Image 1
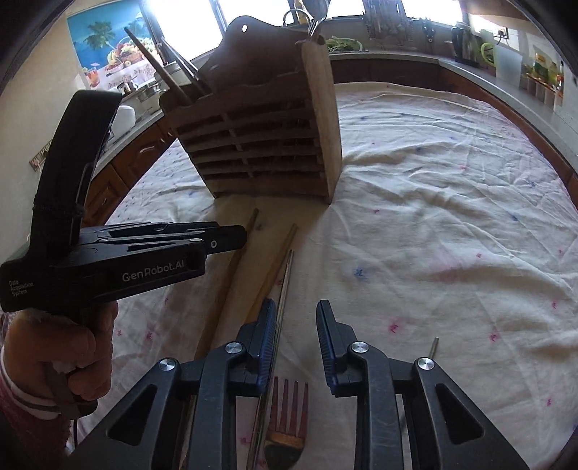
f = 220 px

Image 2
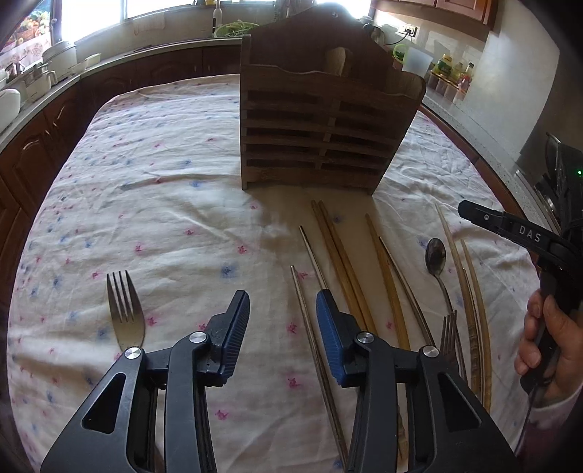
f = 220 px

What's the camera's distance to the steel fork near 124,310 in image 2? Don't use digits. five inches
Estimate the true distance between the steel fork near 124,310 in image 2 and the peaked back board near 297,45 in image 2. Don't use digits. ten inches
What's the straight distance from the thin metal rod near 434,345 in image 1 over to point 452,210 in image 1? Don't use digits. five inches
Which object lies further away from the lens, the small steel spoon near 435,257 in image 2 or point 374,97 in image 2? the small steel spoon near 435,257 in image 2
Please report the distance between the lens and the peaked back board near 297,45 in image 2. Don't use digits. six inches
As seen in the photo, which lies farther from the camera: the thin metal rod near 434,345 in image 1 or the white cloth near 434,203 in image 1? the white cloth
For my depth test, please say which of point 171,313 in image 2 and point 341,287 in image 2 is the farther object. point 341,287 in image 2
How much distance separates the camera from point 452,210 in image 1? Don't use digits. six inches
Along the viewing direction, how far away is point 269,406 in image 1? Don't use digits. four inches
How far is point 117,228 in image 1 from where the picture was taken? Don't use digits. five inches
